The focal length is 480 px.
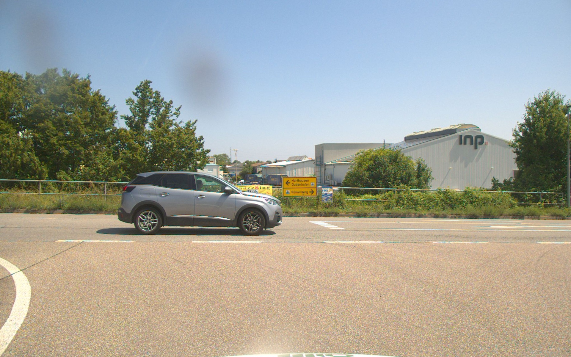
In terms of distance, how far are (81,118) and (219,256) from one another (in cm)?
2058

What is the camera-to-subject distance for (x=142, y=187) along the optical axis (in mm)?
12390

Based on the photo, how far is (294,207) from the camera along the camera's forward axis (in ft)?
74.0

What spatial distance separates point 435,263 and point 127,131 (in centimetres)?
2396

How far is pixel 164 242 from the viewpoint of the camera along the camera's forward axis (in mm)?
11075

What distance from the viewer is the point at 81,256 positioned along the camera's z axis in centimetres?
877

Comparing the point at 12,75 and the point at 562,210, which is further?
the point at 12,75

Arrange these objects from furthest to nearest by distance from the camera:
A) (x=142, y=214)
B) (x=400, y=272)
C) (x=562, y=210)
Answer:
(x=562, y=210)
(x=142, y=214)
(x=400, y=272)

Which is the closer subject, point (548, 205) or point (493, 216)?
point (493, 216)

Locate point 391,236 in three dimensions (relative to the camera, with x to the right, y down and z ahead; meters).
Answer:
(2.80, 1.60, 13.31)

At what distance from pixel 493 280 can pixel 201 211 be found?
7.56m

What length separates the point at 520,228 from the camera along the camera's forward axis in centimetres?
1659

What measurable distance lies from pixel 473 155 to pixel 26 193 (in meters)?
53.7

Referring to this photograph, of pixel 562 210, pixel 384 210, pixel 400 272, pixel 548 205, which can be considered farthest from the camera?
pixel 548 205

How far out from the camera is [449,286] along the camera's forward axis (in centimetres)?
710

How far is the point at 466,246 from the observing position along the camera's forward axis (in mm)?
11477

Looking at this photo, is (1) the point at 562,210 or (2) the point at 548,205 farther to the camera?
(2) the point at 548,205

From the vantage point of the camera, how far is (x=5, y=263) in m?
7.98

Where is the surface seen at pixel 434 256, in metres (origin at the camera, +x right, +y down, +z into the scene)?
(2.92, 1.56, 9.72)

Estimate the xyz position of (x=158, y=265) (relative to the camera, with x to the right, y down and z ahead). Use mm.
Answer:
(-2206, 1427, 8014)

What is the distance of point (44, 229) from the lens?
13.1 m

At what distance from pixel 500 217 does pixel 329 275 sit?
19238 millimetres

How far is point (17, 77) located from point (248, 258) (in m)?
23.0
